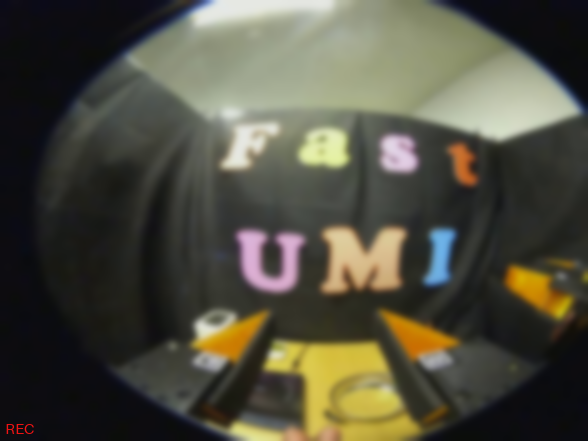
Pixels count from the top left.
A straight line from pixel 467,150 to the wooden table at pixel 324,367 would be 133cm long.
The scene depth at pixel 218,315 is 72cm.
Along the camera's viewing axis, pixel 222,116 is 98cm out.
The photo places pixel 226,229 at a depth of 85cm.
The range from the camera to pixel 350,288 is 73cm.
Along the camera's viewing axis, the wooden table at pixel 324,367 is 54cm out.
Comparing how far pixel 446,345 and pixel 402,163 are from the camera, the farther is pixel 402,163.
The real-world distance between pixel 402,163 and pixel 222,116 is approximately 105cm.
